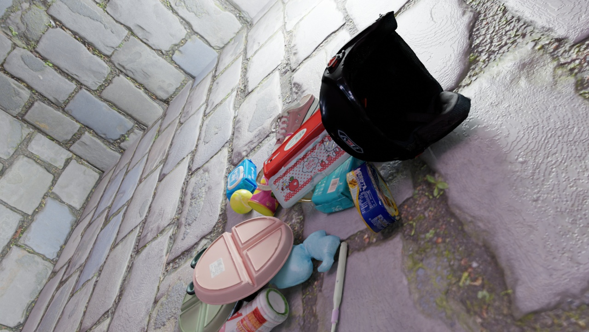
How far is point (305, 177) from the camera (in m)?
0.96
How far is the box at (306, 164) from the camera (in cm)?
90.2
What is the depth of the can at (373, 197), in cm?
75.2
